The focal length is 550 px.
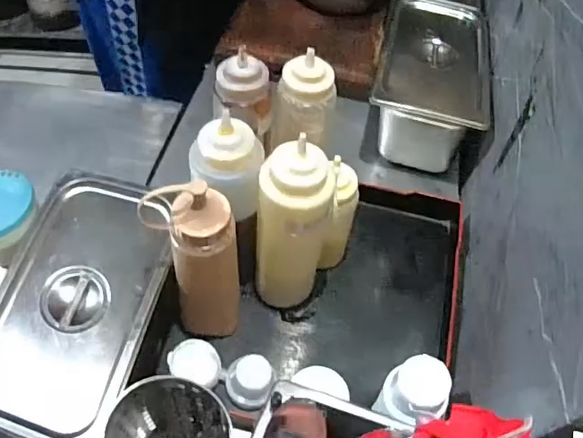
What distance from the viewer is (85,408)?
484mm

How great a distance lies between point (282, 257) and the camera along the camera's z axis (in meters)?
0.61

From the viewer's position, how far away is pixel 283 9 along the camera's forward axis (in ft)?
3.39

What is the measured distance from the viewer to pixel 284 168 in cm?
52.5

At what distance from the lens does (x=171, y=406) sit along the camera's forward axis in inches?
20.87

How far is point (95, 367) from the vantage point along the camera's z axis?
1.681ft

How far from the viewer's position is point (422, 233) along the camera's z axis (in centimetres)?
79.8

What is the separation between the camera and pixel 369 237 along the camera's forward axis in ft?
2.61
